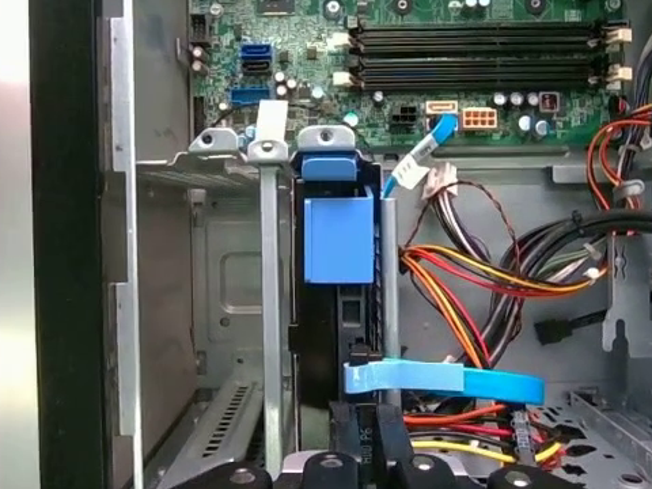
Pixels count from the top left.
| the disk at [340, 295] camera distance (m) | 0.169 |
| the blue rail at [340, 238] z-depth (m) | 0.164 |
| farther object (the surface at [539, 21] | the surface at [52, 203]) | surface at [539, 21] |
